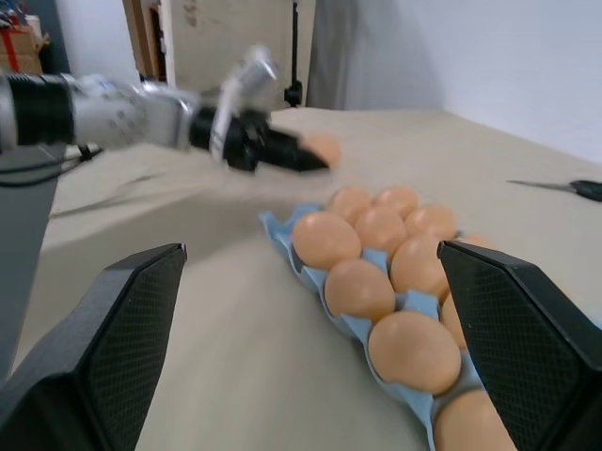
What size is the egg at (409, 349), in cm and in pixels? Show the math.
Actual size ≈ 4.6 cm
Endpoints: (369, 338), (460, 363)
Size in pixels = √((460 − 369)² + (363 − 338)²) = 94 px
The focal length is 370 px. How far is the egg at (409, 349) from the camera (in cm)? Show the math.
Depth = focal length × actual size / size in pixels = 370 × 4.6 / 94 = 18.1 cm
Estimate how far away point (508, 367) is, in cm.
7.2
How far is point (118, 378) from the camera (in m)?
0.063
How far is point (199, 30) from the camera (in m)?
0.961
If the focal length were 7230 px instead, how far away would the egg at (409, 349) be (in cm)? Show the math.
Depth = focal length × actual size / size in pixels = 7230 × 4.6 / 94 = 353.8 cm
